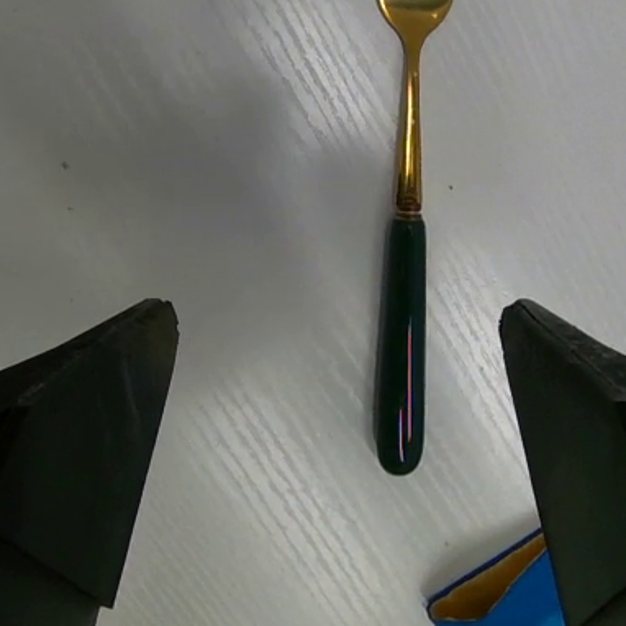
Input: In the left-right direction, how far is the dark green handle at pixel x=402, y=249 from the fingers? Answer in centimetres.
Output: right 1.7
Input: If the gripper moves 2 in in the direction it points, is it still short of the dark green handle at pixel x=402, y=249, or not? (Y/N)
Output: N
